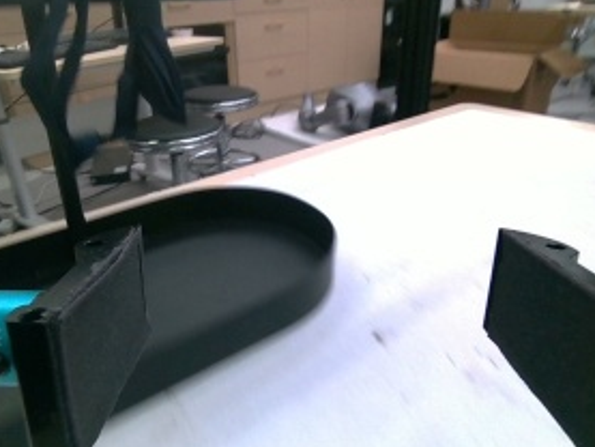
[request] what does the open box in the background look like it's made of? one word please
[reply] cardboard
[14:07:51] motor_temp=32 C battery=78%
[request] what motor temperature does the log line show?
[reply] the motor temperature is 32 c.
[request] From where the camera sits, does the tray located at [245, 265] lie nearer than the spot at pixel [69, 362]?
[reply] Nope
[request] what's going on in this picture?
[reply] a black tray with rounded corners sits on a light tabletop between two dark gripper fingers, with stools, drawers and an open box in the background.
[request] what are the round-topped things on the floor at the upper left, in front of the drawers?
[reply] stools with dark seats
